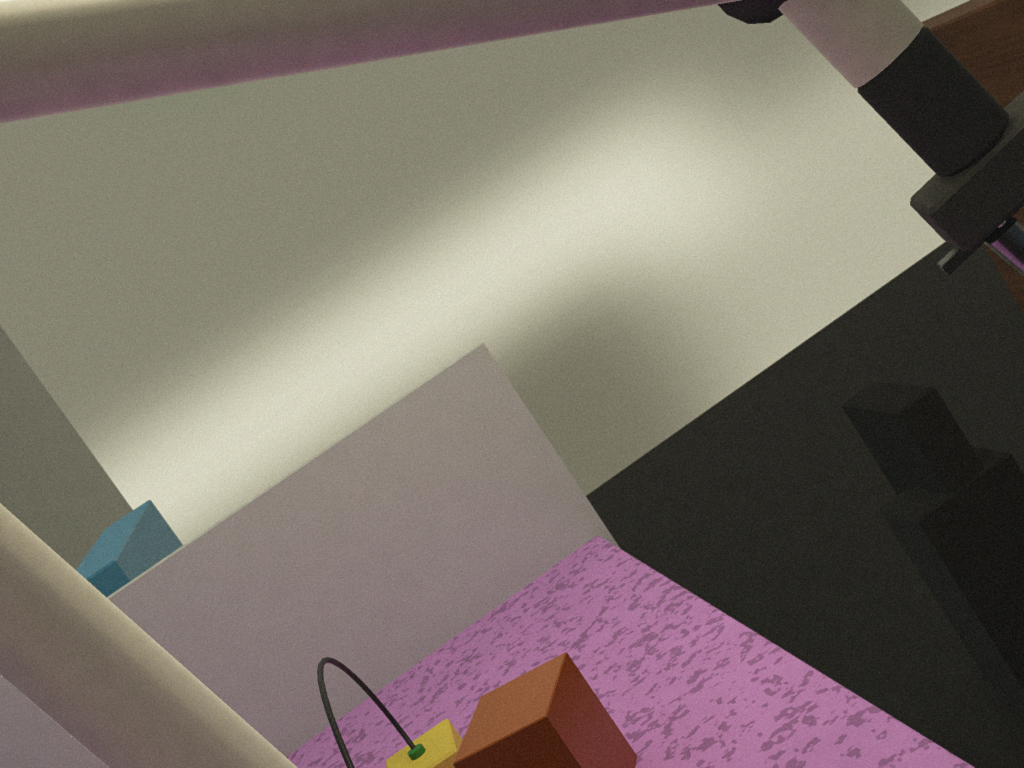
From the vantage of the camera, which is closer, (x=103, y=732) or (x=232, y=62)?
(x=103, y=732)

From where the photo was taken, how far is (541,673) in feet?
2.754

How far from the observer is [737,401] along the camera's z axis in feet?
16.995

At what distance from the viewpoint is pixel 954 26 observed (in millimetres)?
1943

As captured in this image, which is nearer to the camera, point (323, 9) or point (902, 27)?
point (323, 9)

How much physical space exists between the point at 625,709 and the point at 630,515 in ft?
12.348

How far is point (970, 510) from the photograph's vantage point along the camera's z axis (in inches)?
86.87

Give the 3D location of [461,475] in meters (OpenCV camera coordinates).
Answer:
(-0.047, 0.086, 1.318)

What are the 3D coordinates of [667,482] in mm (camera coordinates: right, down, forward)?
(528, 334, 4770)

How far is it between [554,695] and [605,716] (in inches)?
2.50

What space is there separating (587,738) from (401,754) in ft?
0.788

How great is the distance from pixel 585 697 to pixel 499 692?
0.054m

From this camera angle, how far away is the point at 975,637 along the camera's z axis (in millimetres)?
2289

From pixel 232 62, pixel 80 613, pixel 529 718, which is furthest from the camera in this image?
pixel 529 718

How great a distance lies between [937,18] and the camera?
6.825 feet

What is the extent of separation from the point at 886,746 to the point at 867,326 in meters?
4.487

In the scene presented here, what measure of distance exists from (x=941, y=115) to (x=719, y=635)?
0.435 metres

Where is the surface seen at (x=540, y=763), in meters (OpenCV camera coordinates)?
(0.016, 0.212, 0.784)

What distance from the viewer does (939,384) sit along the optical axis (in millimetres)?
4010

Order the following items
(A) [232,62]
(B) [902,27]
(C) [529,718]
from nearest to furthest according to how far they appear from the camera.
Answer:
(A) [232,62] < (B) [902,27] < (C) [529,718]

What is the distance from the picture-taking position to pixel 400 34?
544 millimetres

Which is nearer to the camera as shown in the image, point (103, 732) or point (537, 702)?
point (103, 732)

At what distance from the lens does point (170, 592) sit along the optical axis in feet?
4.179
